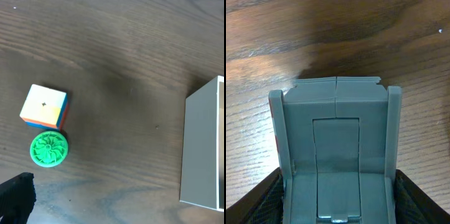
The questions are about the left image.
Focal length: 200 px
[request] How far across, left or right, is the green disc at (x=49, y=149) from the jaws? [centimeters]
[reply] 11.2 cm to the left
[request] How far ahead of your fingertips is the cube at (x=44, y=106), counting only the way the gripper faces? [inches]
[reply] about 7.2 in
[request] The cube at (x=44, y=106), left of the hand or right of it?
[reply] left
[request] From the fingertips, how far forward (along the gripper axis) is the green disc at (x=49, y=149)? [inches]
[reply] about 6.4 in
